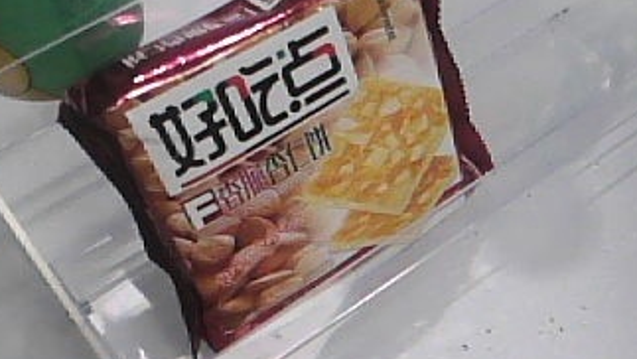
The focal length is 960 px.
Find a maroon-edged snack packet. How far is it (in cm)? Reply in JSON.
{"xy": [288, 135], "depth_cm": 34.4}
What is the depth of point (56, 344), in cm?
40.1
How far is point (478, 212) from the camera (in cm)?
43.5
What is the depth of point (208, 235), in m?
0.344
